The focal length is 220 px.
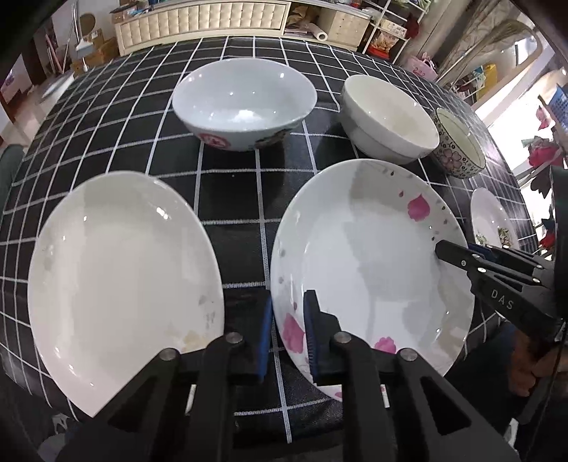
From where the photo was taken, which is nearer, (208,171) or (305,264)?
(305,264)

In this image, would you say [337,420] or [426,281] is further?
[426,281]

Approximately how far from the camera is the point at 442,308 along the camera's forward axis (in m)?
0.158

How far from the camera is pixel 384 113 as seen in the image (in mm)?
211

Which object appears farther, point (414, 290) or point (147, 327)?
point (414, 290)

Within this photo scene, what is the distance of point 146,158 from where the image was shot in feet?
0.535

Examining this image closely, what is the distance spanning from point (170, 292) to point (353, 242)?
0.447 ft

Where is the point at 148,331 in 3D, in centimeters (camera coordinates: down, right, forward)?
(6.2, -9.4, 11.5)

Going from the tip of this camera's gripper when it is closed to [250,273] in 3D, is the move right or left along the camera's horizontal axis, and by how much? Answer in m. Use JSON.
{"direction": "left", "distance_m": 0.025}

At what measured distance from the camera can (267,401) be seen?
0.394 ft

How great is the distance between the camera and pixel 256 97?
17.6cm

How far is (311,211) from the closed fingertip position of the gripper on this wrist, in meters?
0.058

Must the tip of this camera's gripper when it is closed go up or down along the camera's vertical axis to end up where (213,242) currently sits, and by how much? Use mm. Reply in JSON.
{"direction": "up", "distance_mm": 32}

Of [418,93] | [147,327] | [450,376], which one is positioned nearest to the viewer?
[147,327]

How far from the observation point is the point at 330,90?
245 mm

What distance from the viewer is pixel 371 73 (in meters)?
0.301

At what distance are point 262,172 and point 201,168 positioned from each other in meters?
0.053

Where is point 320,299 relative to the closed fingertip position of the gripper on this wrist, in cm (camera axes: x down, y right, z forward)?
(0.7, 2.3, 1.4)

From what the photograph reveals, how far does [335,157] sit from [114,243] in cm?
20.5

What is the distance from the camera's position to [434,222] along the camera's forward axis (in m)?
0.173

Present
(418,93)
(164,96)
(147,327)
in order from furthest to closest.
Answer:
(418,93), (164,96), (147,327)

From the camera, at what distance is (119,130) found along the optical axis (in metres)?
0.167

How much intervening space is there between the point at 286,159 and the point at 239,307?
0.432ft

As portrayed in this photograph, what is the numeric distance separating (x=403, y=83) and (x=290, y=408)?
55.0 cm

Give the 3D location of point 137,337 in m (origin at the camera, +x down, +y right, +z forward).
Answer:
(0.068, -0.102, 0.111)

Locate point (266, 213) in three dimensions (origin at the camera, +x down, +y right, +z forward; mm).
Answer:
(-19, -16, 167)

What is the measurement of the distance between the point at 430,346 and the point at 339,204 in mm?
149
